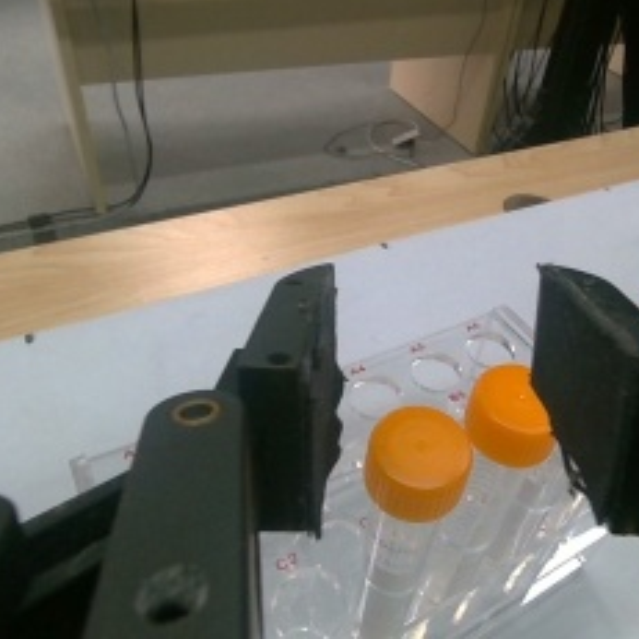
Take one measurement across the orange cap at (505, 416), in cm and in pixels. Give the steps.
True size: about 2.2 cm
Endpoints: (486, 371), (525, 465)
Size in pixels = sqrt((525 - 486)^2 + (465 - 371)^2) = 102 px
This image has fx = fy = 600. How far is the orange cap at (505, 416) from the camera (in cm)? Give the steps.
Depth = focal length * true size / size in pixels = 600 * 2.2 / 102 = 12.9 cm
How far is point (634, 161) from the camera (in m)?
0.546
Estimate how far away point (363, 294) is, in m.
0.337
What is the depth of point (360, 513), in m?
0.162
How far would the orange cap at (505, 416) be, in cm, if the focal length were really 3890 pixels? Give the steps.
Depth = focal length * true size / size in pixels = 3890 * 2.2 / 102 = 83.9 cm
